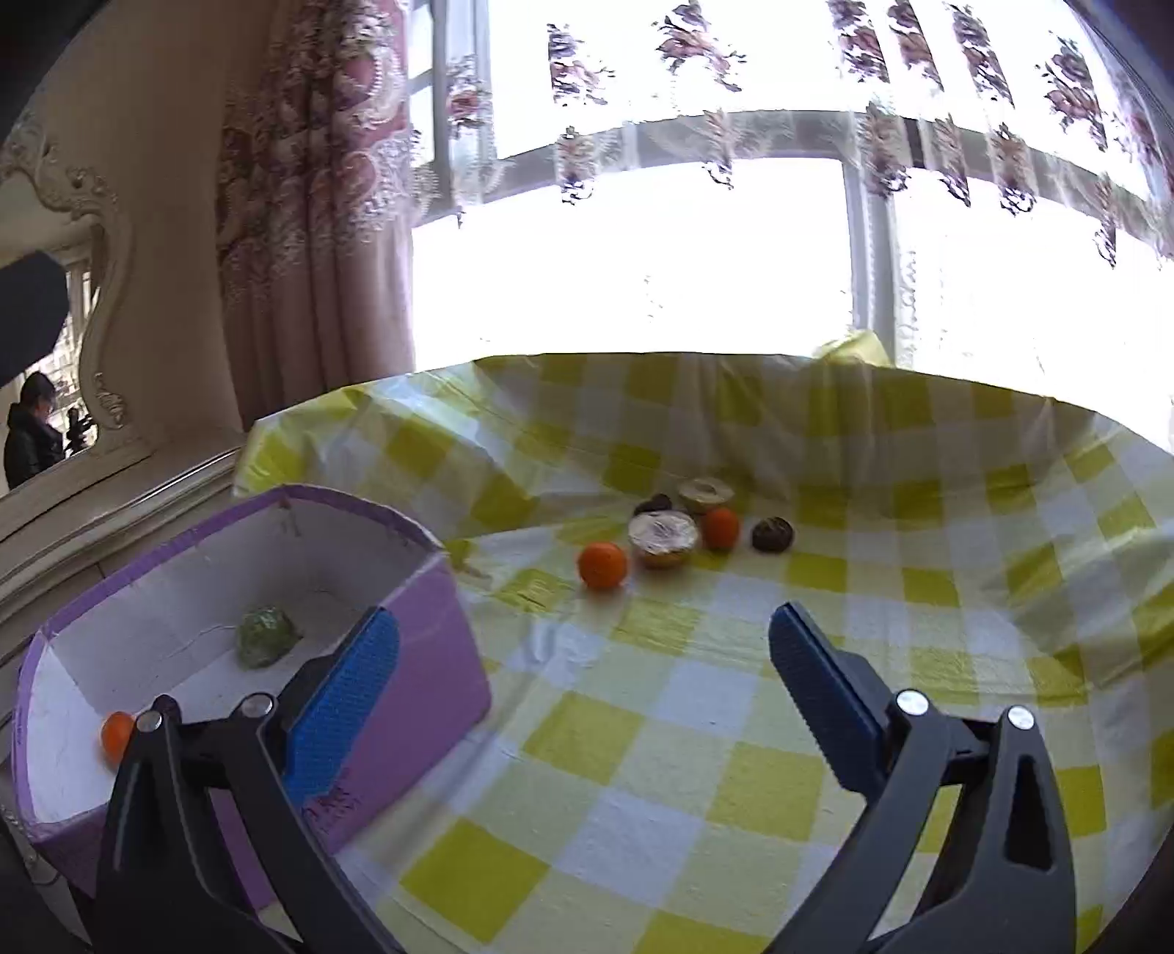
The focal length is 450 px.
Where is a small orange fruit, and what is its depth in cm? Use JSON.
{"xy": [601, 561], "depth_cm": 36.7}
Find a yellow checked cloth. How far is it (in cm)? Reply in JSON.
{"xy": [646, 796], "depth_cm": 20.0}
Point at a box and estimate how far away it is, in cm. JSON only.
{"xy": [320, 555], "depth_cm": 35.7}
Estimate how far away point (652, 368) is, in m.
0.511
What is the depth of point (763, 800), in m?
0.184
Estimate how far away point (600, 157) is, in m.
0.504
